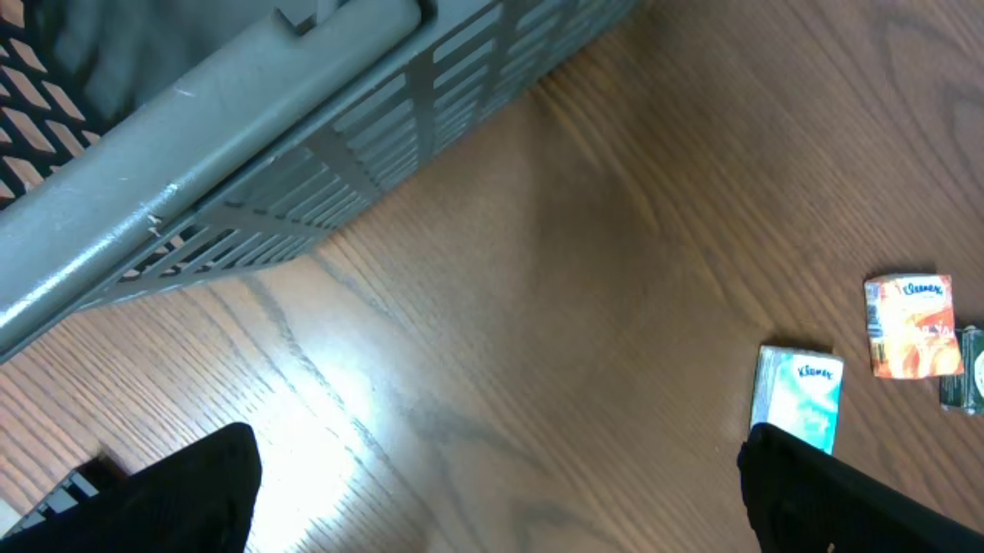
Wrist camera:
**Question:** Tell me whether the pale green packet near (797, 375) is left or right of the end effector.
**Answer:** right

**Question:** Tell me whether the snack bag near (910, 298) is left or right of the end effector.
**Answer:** right

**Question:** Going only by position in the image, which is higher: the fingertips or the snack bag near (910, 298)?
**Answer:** the snack bag near (910, 298)

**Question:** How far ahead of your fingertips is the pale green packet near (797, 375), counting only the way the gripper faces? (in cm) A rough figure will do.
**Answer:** 21

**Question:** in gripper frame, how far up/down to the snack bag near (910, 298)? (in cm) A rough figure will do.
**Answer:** 10 down

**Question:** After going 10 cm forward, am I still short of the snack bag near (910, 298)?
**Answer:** yes

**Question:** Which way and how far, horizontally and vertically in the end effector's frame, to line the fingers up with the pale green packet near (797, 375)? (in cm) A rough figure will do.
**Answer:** 21 to the right, then 14 down

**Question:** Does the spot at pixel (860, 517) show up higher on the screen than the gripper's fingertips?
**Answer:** no

